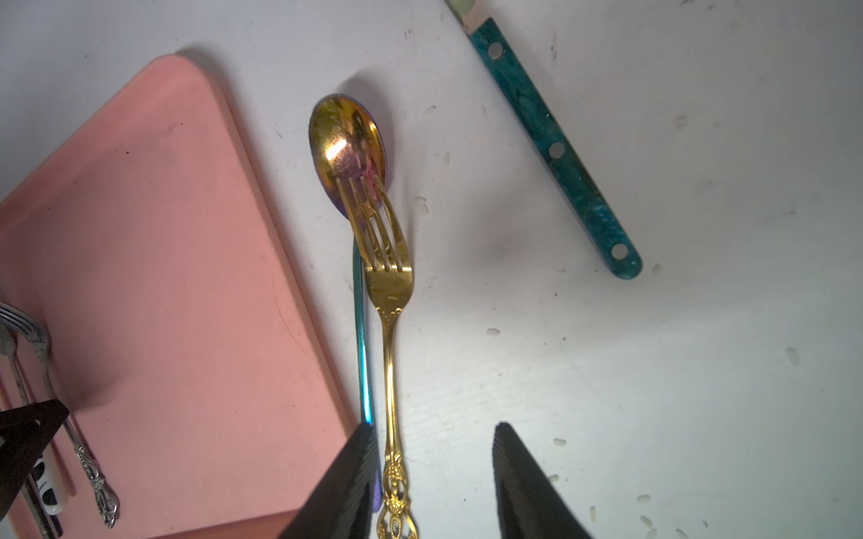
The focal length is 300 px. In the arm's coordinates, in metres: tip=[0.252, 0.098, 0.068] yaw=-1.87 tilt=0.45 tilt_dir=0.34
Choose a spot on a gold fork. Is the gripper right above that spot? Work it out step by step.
Gold fork: pixel (389, 289)
Going straight down, the gripper lands at: (468, 361)
Error right in the image ≈ -0.041 m
Error up in the image ≈ 0.033 m
Image right, in the arm's axes = (cos(yaw), sin(yaw)) = (cos(-1.87), sin(-1.87)) = (-0.295, -0.956)
Image up, in the arm's axes = (-sin(yaw), cos(yaw)) = (0.956, -0.295)
Move = error right × image right + error up × image up = -0.041 × (-0.295, -0.956) + 0.033 × (0.956, -0.295) = (0.044, 0.029) m
New position = tip + move = (0.252, 0.098) + (0.044, 0.029) = (0.296, 0.127) m
Length of the move = √(0.044² + 0.029²) = 0.053 m
Lined up (within 0.02 m)? 0.053 ≥ 0.02, so no
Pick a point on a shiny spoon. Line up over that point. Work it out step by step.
Shiny spoon: pixel (346, 139)
Going straight down, the gripper lands at: (468, 361)
Error right in the image ≈ -0.054 m
Error up in the image ≈ 0.100 m
Image right, in the arm's axes = (cos(yaw), sin(yaw)) = (cos(-1.87), sin(-1.87)) = (-0.295, -0.956)
Image up, in the arm's axes = (-sin(yaw), cos(yaw)) = (0.956, -0.295)
Move = error right × image right + error up × image up = -0.054 × (-0.295, -0.956) + 0.100 × (0.956, -0.295) = (0.112, 0.022) m
New position = tip + move = (0.252, 0.098) + (0.112, 0.022) = (0.364, 0.120) m
Length of the move = √(0.112² + 0.022²) = 0.114 m
Lined up before the move (within 0.02 m)? 0.114 ≥ 0.02, so no
